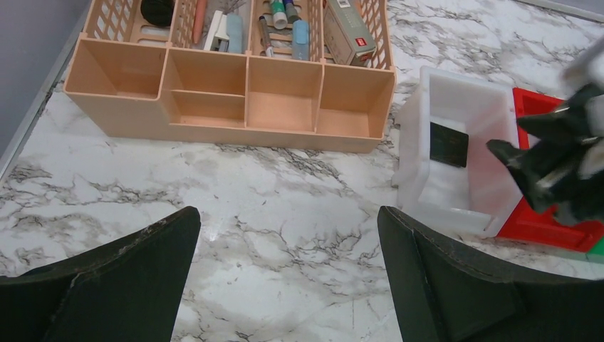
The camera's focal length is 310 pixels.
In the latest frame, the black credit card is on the right.
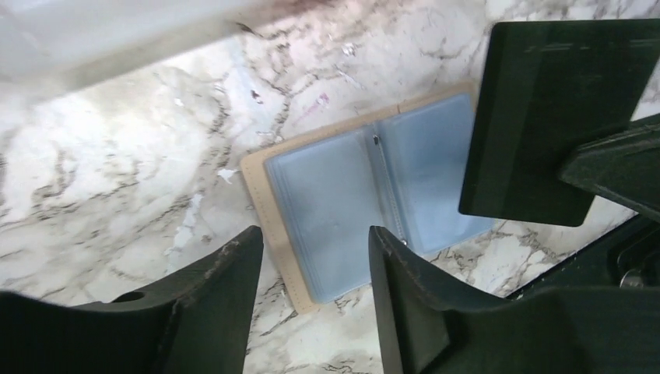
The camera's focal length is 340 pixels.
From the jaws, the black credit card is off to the right as seen in the photo.
